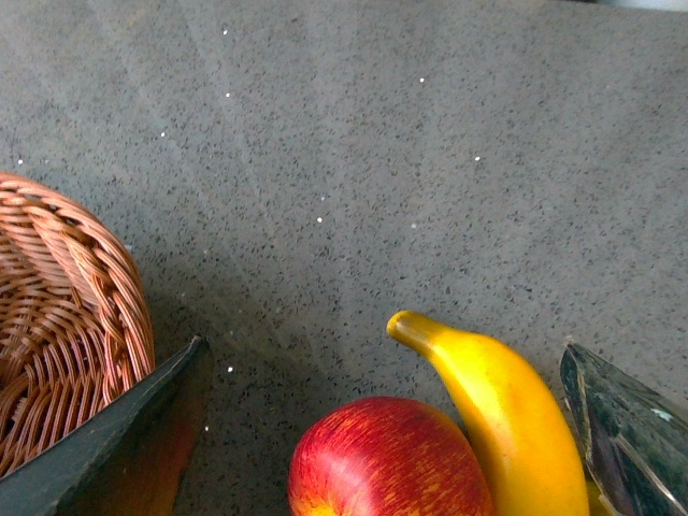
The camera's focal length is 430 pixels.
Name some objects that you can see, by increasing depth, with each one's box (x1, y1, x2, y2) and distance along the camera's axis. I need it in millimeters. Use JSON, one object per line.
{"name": "red apple", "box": [288, 397, 496, 516], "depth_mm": 138}
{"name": "yellow banana", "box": [387, 311, 589, 516], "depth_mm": 173}
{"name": "brown wicker basket", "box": [0, 172, 155, 476], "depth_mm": 224}

